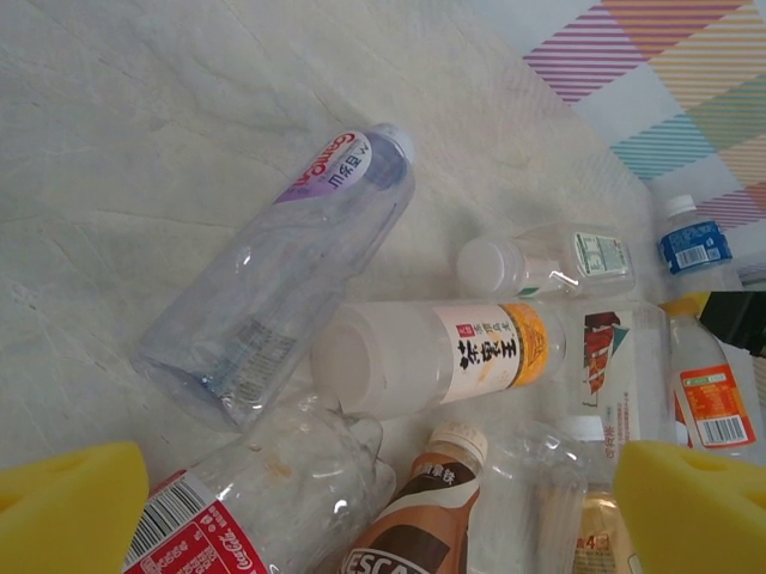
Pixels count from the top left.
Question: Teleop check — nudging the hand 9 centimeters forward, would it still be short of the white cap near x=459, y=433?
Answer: Yes.

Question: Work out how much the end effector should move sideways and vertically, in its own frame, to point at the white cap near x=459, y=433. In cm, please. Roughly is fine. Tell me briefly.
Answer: It's 5 centimeters right and 11 centimeters down.

